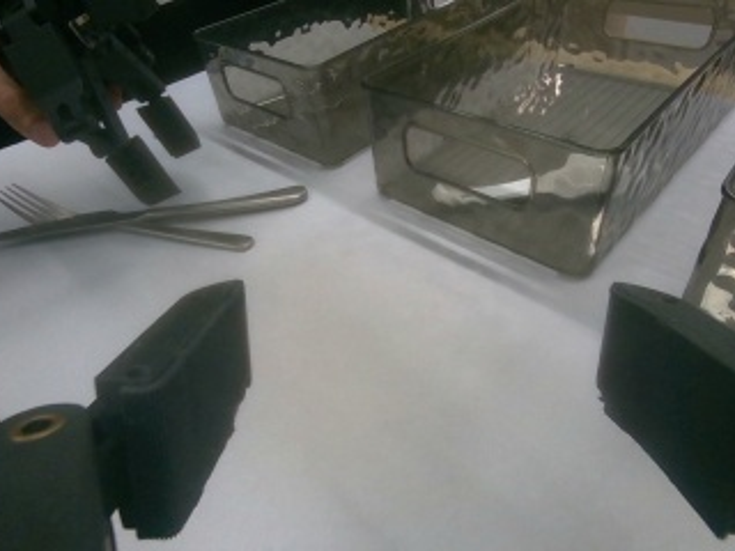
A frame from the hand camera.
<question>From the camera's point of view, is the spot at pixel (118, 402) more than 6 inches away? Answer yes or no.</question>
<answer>no</answer>
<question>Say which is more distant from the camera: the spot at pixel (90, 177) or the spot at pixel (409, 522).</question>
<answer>the spot at pixel (90, 177)</answer>
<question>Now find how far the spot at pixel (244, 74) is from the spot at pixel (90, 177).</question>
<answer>5.9 inches</answer>
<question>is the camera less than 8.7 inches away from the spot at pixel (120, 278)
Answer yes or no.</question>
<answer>no</answer>
